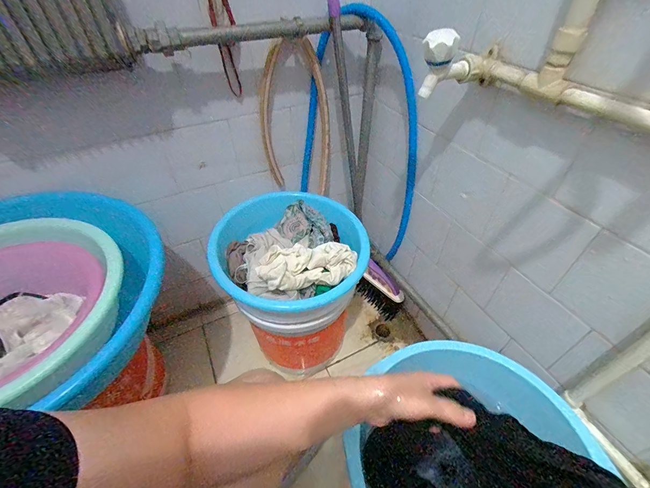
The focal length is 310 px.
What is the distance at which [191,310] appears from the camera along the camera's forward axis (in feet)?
3.201

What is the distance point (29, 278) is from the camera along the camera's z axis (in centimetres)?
57.6

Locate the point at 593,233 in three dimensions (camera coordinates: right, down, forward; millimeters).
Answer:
(377, -15, 432)

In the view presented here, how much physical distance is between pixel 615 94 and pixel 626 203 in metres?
0.133

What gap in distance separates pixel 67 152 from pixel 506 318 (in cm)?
92.5

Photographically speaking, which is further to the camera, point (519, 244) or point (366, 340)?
point (366, 340)

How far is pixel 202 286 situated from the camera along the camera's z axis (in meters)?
0.959

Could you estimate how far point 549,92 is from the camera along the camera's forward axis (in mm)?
395

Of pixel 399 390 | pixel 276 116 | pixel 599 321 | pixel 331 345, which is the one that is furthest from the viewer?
pixel 331 345

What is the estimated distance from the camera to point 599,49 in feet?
1.161

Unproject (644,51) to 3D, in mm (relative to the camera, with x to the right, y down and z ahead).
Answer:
(343, -207, 330)

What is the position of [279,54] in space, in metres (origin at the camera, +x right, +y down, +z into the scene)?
(-0.094, -0.390, 0.633)

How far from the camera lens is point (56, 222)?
58.2 centimetres

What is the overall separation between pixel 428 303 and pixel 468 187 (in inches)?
13.92

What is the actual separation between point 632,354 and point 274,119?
77.2cm

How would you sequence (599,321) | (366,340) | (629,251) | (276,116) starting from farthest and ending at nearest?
(366,340)
(276,116)
(599,321)
(629,251)

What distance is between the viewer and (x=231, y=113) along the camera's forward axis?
27.40 inches

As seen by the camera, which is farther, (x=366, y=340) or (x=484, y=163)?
(x=366, y=340)

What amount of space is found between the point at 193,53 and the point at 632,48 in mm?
621

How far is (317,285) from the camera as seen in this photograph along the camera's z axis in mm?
626

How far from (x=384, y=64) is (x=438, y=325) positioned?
669 mm

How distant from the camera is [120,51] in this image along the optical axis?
498mm

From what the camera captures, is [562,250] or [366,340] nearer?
[562,250]
